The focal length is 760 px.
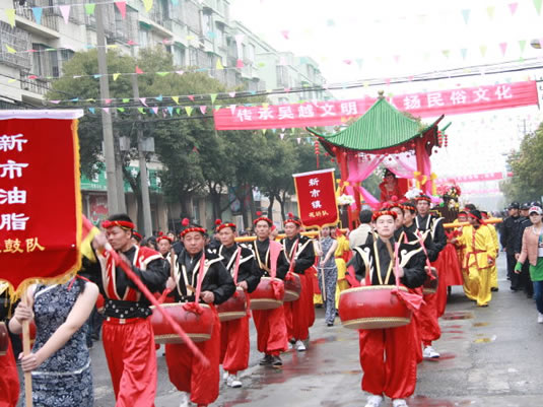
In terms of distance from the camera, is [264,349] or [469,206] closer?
[264,349]

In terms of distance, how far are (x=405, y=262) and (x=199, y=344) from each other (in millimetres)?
2049

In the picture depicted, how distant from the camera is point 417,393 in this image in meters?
7.37

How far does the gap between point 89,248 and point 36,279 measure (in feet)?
1.58

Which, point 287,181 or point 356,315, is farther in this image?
point 287,181

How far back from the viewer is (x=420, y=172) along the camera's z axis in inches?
776

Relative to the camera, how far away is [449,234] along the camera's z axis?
14764 millimetres

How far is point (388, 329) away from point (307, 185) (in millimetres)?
6308

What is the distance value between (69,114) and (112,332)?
7.43 feet

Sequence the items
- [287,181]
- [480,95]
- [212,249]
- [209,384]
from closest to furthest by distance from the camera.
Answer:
1. [209,384]
2. [212,249]
3. [480,95]
4. [287,181]

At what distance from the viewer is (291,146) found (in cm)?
4086

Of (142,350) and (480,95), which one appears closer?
(142,350)

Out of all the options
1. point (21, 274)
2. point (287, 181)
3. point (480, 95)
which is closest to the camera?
point (21, 274)

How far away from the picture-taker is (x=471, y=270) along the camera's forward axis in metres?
14.2

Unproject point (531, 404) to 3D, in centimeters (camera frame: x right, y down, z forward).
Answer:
(224, 173, 653)

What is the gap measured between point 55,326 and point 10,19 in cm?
976

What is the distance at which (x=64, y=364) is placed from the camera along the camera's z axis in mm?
4550

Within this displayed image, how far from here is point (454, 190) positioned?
17.6 meters

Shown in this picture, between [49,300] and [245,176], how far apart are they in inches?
1265

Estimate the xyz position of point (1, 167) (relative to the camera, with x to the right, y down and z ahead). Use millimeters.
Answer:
(-1471, -194, 4166)

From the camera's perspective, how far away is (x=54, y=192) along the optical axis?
13.8 feet

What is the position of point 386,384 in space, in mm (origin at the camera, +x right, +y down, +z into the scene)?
(1030, 1623, 6824)

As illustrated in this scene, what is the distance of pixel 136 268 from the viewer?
5.75 m
